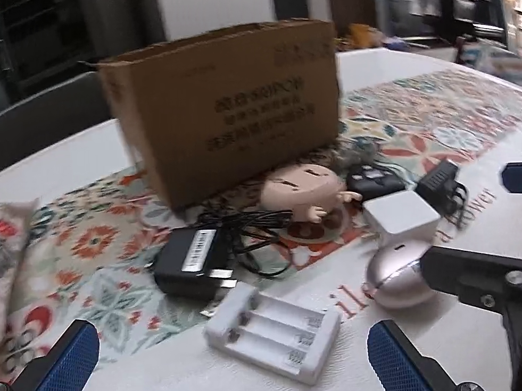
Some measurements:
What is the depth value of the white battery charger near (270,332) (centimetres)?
about 19.6 centimetres
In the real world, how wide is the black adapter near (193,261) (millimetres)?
about 58 millimetres
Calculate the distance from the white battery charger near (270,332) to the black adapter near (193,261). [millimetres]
about 71 millimetres
